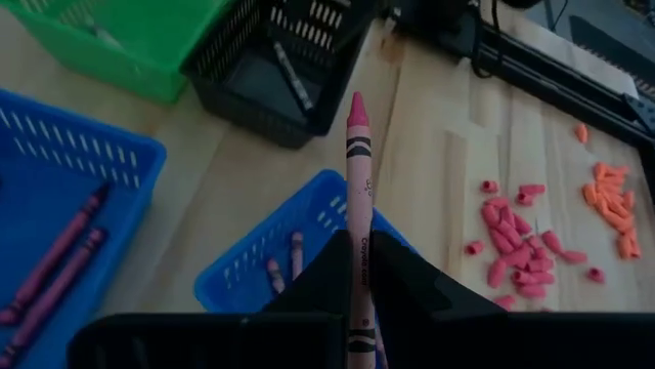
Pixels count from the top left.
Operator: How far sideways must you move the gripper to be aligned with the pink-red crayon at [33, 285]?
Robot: About 17.6 cm to the left.
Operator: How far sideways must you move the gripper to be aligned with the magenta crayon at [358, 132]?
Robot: About 0.1 cm to the left.
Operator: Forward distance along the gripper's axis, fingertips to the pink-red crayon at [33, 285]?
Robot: Still 5.6 cm.
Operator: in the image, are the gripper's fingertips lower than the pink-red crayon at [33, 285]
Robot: No.
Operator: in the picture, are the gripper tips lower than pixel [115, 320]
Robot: No.
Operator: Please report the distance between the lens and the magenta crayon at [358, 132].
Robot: The camera is 11.2 cm from the magenta crayon at [358, 132].
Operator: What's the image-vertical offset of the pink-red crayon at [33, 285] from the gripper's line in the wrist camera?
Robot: Target offset 6.0 cm down.
